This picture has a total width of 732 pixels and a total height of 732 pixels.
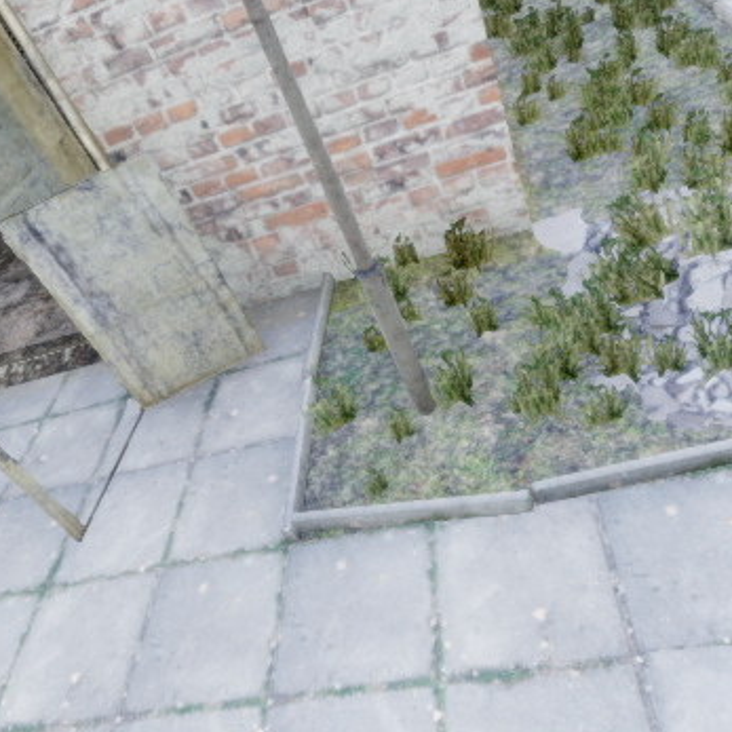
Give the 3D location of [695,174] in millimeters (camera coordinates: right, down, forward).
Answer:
(2446, -1441, 4961)

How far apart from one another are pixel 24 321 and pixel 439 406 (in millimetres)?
6028

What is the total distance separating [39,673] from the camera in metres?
4.61

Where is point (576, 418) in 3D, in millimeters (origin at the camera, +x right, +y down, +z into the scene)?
(1353, 325, 4363)

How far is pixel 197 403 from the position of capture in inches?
242

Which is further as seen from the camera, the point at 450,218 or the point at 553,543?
the point at 450,218

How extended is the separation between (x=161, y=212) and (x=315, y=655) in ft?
10.9

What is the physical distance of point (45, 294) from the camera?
8.90 meters

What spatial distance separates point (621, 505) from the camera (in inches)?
158

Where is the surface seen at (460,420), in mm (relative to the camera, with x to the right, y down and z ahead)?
(684, 381, 4903)

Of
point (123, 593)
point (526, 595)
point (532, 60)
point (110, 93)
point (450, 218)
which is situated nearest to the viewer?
point (526, 595)

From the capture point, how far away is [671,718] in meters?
3.16

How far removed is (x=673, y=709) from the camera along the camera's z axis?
10.4ft

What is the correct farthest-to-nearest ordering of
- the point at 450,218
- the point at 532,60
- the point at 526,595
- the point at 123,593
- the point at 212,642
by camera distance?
the point at 532,60 > the point at 450,218 > the point at 123,593 > the point at 212,642 > the point at 526,595

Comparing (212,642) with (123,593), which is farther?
(123,593)

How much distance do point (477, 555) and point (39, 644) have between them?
3.12 m

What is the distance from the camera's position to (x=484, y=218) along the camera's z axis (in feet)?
20.5

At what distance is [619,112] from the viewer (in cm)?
694

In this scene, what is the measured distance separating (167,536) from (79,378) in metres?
2.88

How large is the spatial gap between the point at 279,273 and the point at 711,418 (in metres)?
4.16

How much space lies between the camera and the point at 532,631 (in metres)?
3.67

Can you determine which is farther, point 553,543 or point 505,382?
point 505,382

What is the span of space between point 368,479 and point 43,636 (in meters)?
2.52
